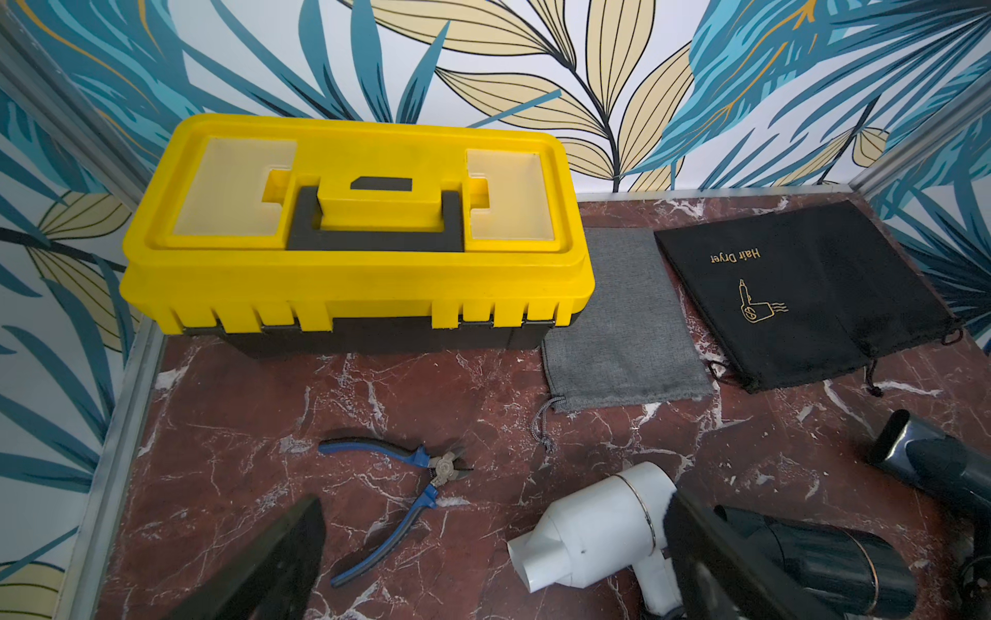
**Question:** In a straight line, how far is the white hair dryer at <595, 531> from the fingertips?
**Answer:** Close to 8.7 inches.

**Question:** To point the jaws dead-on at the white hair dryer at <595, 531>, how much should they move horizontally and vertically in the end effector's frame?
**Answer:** Go 3.1 inches to the right and 7.0 inches down.

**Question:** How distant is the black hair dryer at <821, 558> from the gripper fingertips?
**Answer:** roughly 16.1 inches

